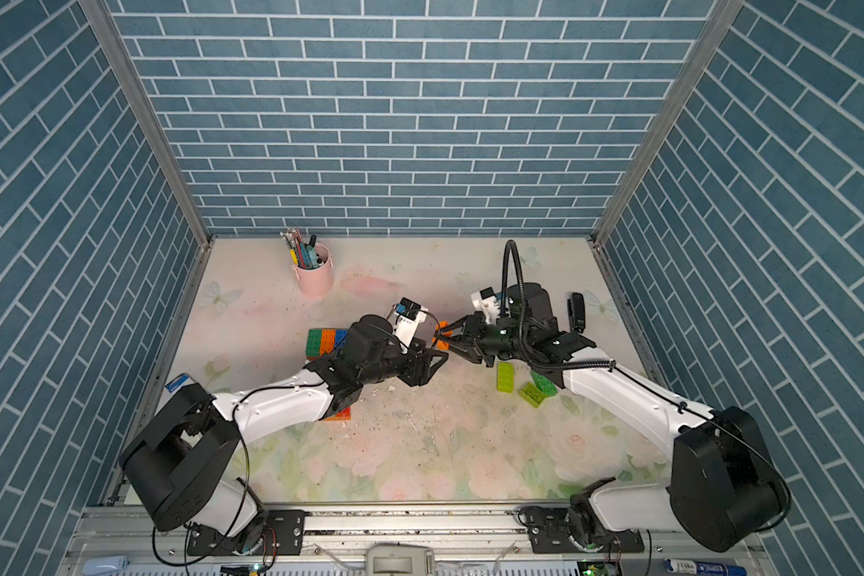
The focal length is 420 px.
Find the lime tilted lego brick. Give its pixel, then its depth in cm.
(529, 392), 91.2 cm
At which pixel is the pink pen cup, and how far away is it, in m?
(313, 282), 1.055 m
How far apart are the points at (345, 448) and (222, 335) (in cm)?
42.1
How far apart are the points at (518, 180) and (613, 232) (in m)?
0.35
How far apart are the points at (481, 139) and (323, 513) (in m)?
0.89
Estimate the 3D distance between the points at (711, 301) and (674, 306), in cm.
12.5
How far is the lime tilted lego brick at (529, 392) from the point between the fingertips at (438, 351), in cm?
25.6
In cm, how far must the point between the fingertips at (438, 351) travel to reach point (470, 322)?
9.6
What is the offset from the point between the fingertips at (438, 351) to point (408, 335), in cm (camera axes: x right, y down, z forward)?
-6.3, -4.2, -7.6
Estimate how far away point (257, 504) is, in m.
0.65
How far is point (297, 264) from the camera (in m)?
1.02
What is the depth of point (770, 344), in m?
0.72
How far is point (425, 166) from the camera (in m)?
1.07
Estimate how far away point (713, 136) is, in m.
0.85
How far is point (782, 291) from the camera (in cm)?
69.9
